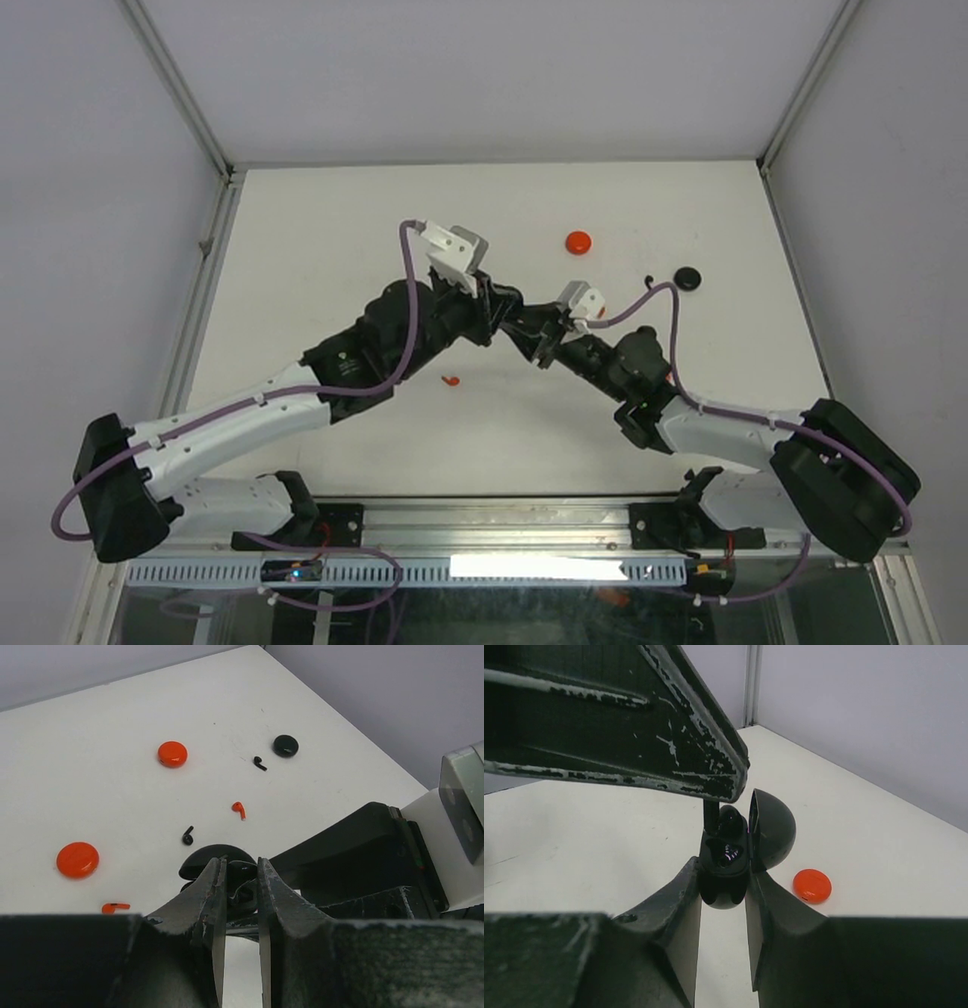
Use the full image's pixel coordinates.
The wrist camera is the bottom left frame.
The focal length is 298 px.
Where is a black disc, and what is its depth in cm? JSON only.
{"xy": [285, 745], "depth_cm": 56.2}
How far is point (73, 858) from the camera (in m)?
0.376
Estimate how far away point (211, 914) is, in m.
0.088
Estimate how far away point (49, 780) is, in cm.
44.3
